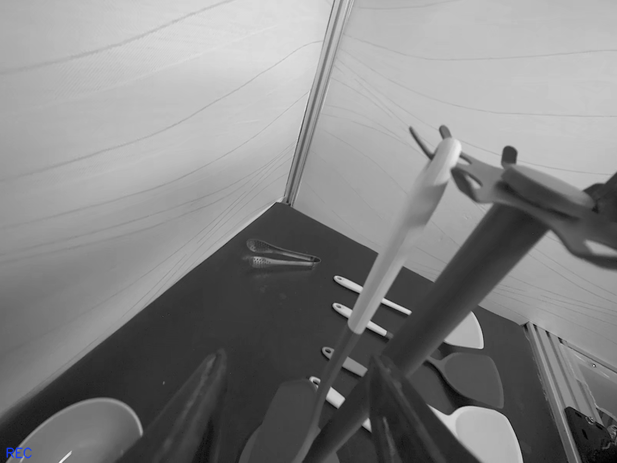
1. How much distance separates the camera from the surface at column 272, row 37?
Roughly 42.2 cm
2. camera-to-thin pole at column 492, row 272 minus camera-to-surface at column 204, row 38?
Roughly -20.8 cm
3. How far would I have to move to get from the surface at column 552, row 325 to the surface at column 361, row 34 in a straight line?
Roughly 81.2 cm
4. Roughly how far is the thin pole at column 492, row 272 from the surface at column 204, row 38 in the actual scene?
Roughly 37.4 cm
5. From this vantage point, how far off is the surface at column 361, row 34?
Roughly 58.1 cm
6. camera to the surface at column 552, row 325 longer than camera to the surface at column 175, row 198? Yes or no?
Yes
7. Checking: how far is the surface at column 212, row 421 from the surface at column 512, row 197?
Roughly 11.9 cm
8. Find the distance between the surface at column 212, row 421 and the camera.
Roughly 8.2 cm
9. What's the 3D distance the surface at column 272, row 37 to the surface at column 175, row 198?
Roughly 29.6 cm
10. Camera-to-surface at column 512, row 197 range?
Roughly 9.1 cm
